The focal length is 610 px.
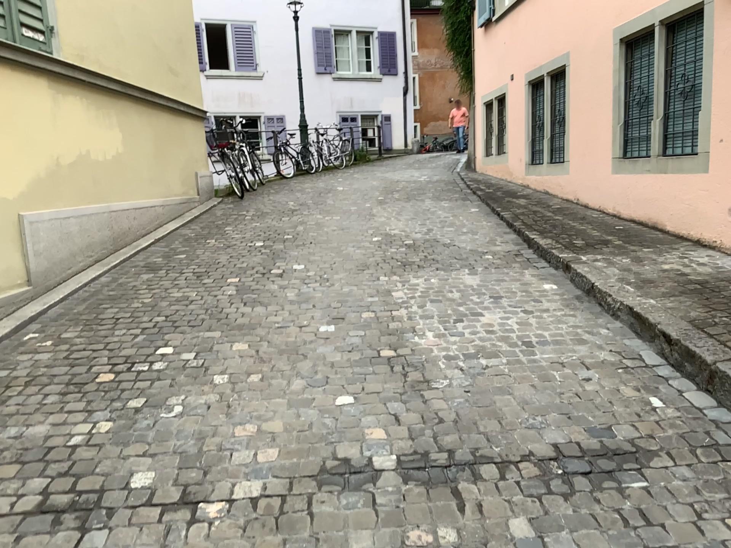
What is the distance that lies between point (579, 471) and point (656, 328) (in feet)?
4.42

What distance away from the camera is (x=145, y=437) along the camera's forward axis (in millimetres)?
2572

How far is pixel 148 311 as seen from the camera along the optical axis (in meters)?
4.12

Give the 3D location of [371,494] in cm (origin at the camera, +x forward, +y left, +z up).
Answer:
(216, -4, -78)

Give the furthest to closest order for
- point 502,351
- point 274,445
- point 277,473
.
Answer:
point 502,351 > point 274,445 > point 277,473

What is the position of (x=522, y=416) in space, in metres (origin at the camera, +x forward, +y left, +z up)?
(2.62, -0.70, -0.62)

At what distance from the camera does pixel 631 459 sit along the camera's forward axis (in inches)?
90.5

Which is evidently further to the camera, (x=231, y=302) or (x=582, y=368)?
(x=231, y=302)

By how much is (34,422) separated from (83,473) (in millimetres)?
567

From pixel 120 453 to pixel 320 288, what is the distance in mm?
2235

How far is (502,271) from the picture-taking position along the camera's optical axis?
4.82 meters

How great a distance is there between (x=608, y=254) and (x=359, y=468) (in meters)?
3.31

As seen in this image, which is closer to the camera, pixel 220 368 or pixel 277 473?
pixel 277 473

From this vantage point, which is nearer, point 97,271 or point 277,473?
point 277,473

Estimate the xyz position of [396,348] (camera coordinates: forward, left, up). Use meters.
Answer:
(3.39, -0.21, -0.41)

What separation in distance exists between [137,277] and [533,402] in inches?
133

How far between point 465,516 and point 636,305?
6.63ft

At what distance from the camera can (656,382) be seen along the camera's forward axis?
2.86m

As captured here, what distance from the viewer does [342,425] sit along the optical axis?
8.59 feet

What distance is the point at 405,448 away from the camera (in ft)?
7.98

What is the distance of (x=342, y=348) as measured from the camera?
3.42 metres

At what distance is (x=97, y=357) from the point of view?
3.41 metres

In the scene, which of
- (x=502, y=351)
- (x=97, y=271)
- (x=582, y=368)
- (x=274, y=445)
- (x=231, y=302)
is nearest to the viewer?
(x=274, y=445)
